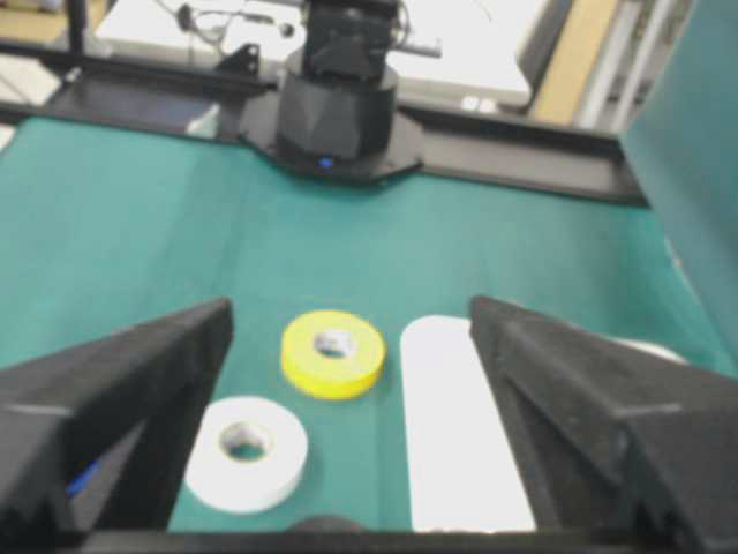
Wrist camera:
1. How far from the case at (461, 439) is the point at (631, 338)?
approx. 21.5 centimetres
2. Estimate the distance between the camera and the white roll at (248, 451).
approx. 46.8 centimetres
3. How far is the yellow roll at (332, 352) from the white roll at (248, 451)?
approx. 11.3 centimetres
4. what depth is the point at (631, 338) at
approx. 63.6 centimetres
